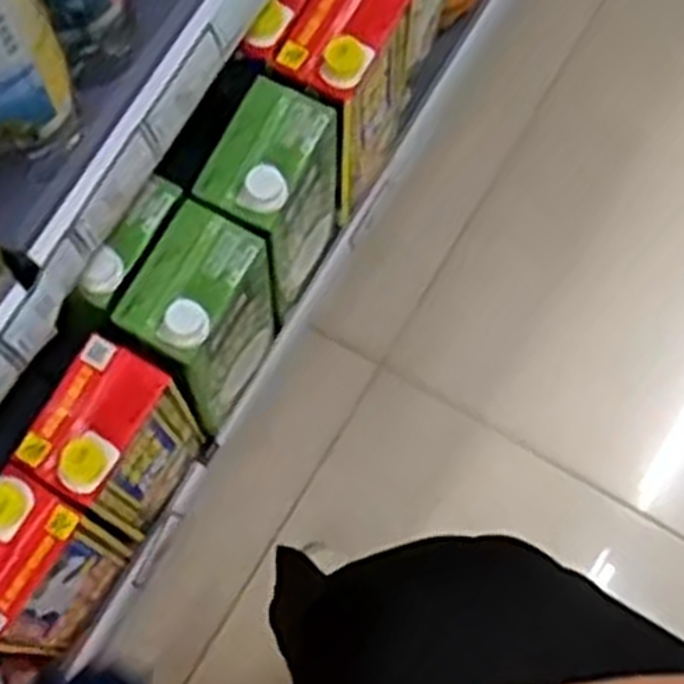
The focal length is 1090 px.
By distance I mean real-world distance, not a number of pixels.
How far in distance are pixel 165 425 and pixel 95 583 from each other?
0.410 ft

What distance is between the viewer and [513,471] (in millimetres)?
956

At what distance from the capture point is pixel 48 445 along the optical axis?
63.5 cm

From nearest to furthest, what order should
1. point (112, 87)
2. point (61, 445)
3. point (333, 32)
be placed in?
point (112, 87) → point (61, 445) → point (333, 32)

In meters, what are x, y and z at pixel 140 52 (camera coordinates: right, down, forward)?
(-0.099, -0.141, 0.540)

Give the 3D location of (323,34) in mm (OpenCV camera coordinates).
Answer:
(-12, -198, 720)

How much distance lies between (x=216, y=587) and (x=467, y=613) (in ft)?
1.63

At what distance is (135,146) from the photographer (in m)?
0.55

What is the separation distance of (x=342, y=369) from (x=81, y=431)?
1.226ft

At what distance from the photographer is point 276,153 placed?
0.69m

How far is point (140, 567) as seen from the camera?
803 millimetres

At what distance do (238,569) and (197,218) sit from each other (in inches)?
14.81

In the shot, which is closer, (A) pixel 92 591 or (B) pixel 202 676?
(A) pixel 92 591

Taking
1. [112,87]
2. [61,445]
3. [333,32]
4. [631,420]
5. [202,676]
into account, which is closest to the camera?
[112,87]

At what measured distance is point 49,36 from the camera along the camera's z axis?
0.46 meters

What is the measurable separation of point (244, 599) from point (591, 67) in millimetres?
776

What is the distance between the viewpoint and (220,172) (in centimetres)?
68.9

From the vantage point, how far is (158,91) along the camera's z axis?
1.797 ft

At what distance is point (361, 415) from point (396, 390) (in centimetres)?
3.8

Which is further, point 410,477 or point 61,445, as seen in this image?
point 410,477

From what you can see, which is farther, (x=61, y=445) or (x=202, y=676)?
(x=202, y=676)

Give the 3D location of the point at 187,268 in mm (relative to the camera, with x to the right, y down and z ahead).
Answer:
(-94, -45, 666)

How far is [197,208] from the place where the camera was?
68.3 cm
